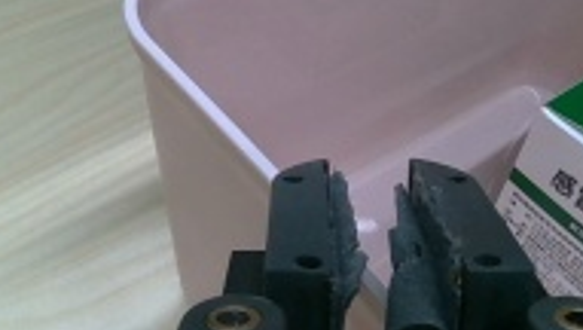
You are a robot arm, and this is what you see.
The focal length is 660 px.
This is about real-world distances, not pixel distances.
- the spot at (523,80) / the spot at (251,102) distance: 15.6 centimeters
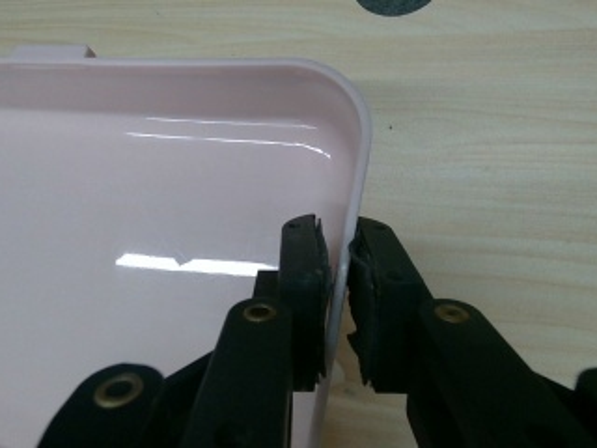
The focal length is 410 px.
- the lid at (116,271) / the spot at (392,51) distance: 17.1 centimeters
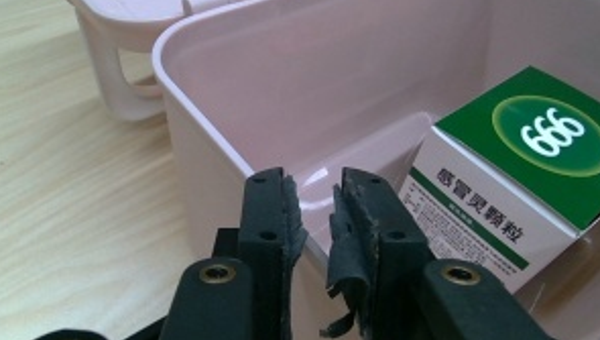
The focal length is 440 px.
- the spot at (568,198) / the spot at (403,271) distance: 14.9 centimeters
